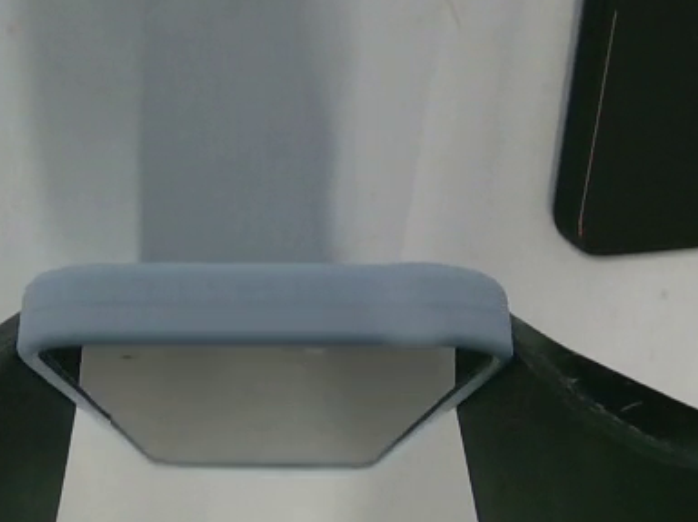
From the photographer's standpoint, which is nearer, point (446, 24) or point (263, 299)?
point (263, 299)

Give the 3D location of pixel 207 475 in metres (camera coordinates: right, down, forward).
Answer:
(-0.049, 0.073, 0.243)

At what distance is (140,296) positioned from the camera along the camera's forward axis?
0.305 feet

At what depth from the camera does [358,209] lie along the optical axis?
0.211 m

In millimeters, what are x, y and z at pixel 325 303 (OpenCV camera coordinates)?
(-3, 6, 96)

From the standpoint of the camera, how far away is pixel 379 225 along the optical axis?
21.5 centimetres

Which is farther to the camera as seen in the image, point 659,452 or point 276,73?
point 276,73

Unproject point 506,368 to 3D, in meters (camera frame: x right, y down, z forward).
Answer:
(0.024, 0.016, 0.112)

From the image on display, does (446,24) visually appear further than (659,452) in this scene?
Yes

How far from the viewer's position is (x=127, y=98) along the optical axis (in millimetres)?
179

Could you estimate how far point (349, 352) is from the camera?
3.97 inches

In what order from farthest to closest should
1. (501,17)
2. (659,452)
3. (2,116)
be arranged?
(501,17) > (2,116) > (659,452)

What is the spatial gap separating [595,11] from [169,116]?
11.7 cm

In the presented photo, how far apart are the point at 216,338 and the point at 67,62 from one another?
111 mm

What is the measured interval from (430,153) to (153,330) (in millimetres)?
132

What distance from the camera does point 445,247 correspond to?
0.224 meters

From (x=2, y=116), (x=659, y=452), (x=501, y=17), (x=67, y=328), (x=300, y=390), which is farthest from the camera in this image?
(x=501, y=17)

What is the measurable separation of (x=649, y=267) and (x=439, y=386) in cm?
15.3

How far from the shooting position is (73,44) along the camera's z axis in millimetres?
169

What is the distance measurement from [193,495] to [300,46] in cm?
15.6

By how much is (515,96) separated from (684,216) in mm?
69

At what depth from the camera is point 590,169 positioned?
213 mm

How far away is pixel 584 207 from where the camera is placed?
219 millimetres
